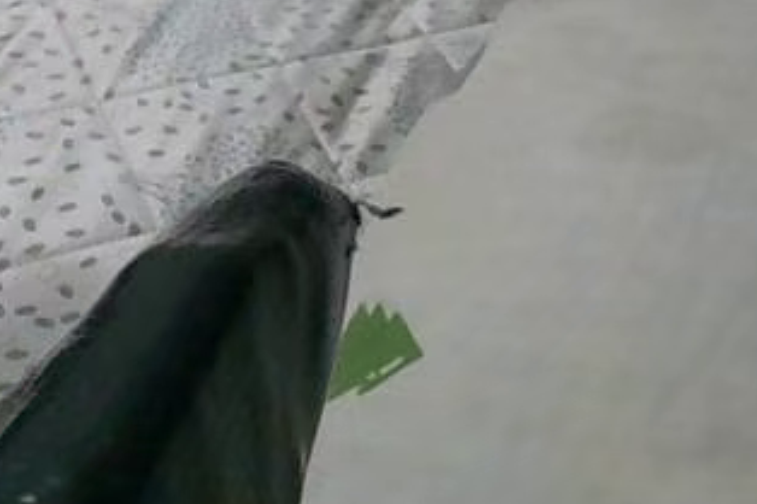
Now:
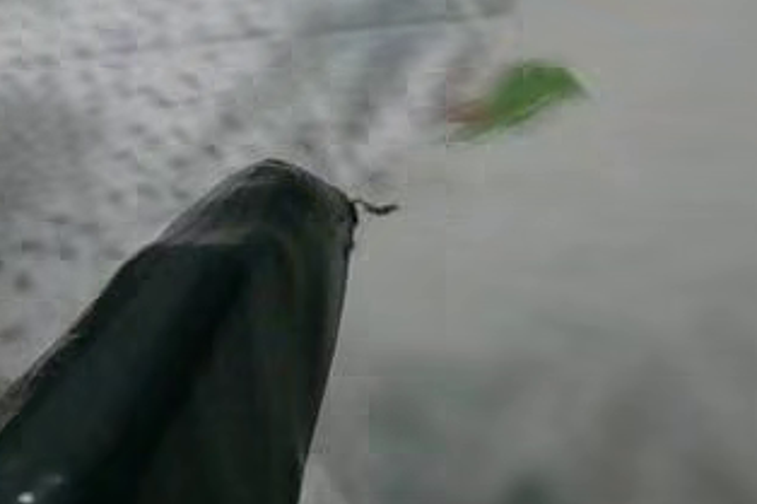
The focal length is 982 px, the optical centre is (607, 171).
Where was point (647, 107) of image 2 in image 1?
[481, 370]
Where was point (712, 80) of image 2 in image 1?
[538, 341]
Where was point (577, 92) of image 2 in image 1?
[420, 349]
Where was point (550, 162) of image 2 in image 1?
[396, 430]
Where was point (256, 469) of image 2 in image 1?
on the gripper
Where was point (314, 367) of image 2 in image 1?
on the gripper
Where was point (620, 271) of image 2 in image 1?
out of view
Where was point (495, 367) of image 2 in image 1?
out of view
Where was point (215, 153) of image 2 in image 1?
hidden
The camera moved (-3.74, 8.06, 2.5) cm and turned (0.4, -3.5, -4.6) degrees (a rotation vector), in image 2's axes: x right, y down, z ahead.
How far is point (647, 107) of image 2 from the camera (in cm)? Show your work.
In image 1: (481, 370)
Lens distortion: small
With the camera's turn undone = (481, 370) rotated by (-0.4, 3.5, 4.6) degrees = (526, 368)
Shift in y = 368 − 107 = 261 px
Pixels from centre = 368 − 171 = 197 px
Depth = (focal length × move down − pixels from centre × move ahead) ÷ shift = (982 × 8.06 − 197 × 2.5) ÷ 261 = (7914.92 − 492.5) ÷ 261 = 7422.42 ÷ 261 = 28.4 cm
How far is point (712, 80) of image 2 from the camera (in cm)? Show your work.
In image 1: (538, 341)
Lens distortion: small
With the camera's turn undone = (538, 341) rotated by (-0.4, 3.5, 4.6) degrees = (584, 344)
Shift in y = 344 − 80 = 264 px
Pixels from centre = 344 − 171 = 173 px
Depth = (focal length × move down − pixels from centre × move ahead) ÷ shift = (982 × 8.06 − 173 × 2.5) ÷ 264 = (7914.92 − 432.5) ÷ 264 = 7482.42 ÷ 264 = 28.3 cm
